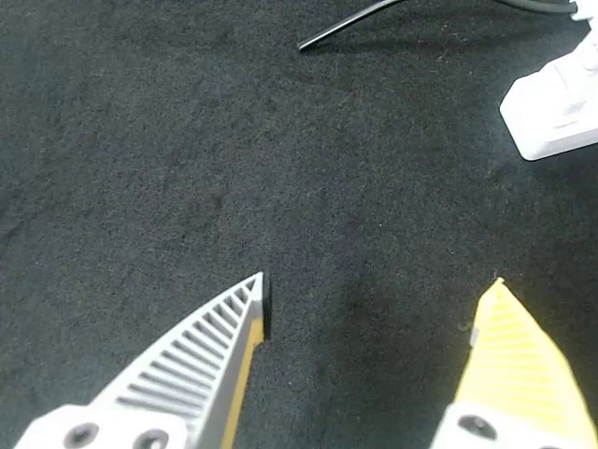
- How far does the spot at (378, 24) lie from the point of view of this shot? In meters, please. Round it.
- Roughly 0.20 m.
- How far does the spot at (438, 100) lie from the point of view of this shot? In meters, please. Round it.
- Roughly 0.19 m.
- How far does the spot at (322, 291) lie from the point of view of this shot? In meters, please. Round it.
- Roughly 0.17 m.
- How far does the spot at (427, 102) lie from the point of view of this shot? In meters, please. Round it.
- Roughly 0.19 m.
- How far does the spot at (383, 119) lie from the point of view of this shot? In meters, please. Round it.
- Roughly 0.19 m.
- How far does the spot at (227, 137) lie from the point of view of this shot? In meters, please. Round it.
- Roughly 0.19 m.
